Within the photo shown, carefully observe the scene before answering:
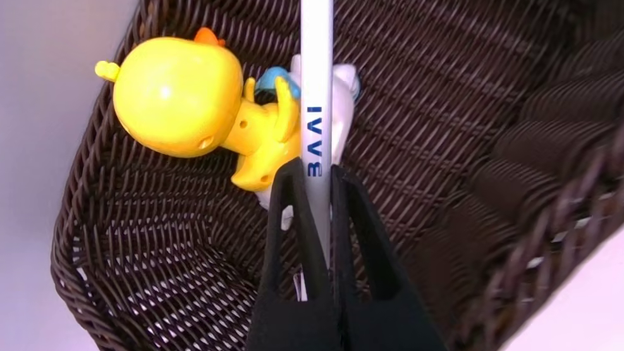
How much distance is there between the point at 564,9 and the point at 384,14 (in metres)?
0.09

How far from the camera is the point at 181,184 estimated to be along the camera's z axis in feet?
0.86

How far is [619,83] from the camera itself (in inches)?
5.17

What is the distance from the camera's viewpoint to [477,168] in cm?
21.6

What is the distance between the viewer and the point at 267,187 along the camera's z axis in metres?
0.21

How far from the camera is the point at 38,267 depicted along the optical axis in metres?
0.24

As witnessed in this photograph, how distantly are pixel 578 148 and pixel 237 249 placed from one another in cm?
21.4

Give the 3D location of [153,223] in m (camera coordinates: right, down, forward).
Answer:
(-0.104, 0.031, 0.259)

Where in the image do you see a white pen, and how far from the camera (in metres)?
[317, 54], 0.115 metres

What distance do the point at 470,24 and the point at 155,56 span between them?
16.0 cm

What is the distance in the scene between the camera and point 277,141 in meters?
0.20

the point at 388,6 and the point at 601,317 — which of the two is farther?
the point at 388,6

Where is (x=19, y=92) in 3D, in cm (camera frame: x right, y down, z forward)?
(-12.9, -3.7, 17.2)

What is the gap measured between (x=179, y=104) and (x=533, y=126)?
5.75 inches

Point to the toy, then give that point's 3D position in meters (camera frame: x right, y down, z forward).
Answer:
(177, 96), at (-0.054, -0.032, 0.162)

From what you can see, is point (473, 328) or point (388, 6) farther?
point (388, 6)

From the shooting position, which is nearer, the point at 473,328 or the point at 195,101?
the point at 473,328

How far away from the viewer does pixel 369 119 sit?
246mm

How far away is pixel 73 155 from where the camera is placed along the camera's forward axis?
0.21m
